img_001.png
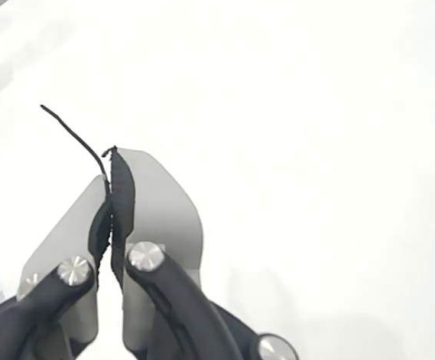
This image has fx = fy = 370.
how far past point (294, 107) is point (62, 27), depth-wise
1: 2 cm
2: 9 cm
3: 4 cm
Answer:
2
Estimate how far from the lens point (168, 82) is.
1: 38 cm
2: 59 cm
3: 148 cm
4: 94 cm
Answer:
1
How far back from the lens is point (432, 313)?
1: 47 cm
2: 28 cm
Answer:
2
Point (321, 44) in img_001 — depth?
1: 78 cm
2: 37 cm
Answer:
2
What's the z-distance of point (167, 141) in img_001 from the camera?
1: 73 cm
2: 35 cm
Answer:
2
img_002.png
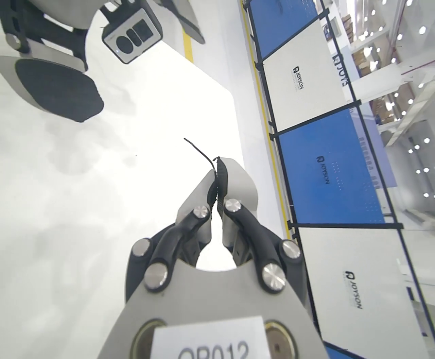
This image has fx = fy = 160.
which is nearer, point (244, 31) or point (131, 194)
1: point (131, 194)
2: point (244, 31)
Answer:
1
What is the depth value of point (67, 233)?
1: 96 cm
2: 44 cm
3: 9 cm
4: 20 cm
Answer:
4
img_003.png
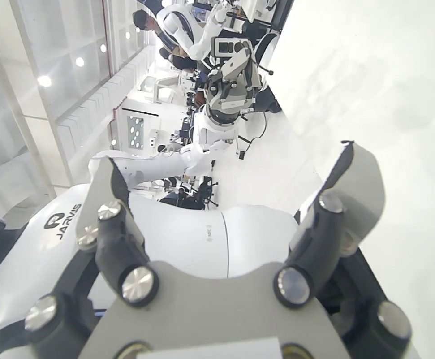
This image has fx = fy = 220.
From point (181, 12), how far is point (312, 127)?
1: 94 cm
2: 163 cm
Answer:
2
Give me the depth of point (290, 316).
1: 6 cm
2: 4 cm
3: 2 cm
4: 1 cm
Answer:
1
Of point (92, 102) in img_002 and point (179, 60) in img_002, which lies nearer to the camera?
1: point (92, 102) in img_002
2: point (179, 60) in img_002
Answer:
1
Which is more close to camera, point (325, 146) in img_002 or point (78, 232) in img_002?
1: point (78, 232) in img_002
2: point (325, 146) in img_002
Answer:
1
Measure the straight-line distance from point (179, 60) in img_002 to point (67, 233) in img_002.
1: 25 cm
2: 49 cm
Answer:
2
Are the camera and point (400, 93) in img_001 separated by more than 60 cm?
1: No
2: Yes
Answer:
1
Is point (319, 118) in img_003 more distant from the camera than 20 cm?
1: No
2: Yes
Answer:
2
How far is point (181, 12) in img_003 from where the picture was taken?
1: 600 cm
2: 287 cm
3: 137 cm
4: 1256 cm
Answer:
3
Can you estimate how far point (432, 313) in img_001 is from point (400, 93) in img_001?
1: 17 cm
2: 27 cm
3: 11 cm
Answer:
1
